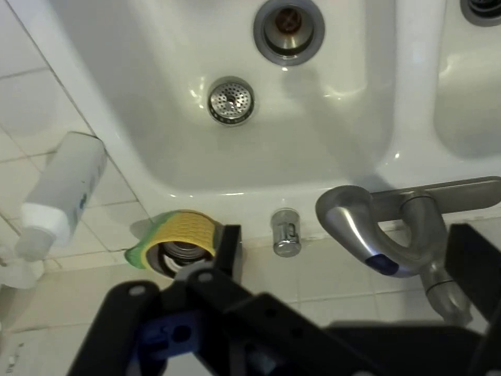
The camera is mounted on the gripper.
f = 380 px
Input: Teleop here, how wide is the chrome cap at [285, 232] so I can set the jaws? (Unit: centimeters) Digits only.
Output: 4.1
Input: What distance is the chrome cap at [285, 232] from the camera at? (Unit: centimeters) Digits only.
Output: 55.4
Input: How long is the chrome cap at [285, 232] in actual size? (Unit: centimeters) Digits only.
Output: 7.5
